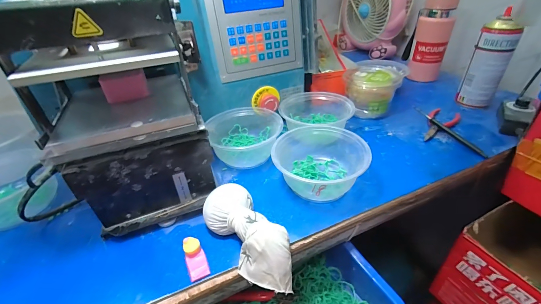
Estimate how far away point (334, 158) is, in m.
0.36
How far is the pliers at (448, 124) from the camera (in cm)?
49.7
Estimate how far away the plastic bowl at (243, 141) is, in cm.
46.5
